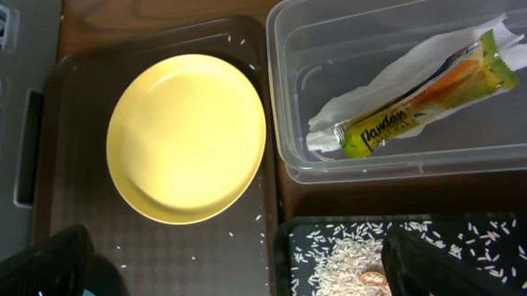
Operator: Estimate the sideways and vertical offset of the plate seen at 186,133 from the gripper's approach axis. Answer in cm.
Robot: 5.4 centimeters left, then 5.8 centimeters down
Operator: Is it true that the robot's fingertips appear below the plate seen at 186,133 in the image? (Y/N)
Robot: Y
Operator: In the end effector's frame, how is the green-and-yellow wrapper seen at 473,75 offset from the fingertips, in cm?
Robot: 18.3 centimeters right, then 2.5 centimeters up, then 15.4 centimeters forward
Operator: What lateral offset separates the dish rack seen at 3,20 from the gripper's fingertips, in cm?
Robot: 28.9 centimeters left
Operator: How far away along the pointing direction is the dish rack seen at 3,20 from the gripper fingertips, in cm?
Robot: 32.0 centimeters
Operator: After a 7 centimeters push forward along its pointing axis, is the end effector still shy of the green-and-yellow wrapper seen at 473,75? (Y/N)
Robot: Y
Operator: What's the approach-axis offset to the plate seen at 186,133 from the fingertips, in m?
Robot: 0.235 meters
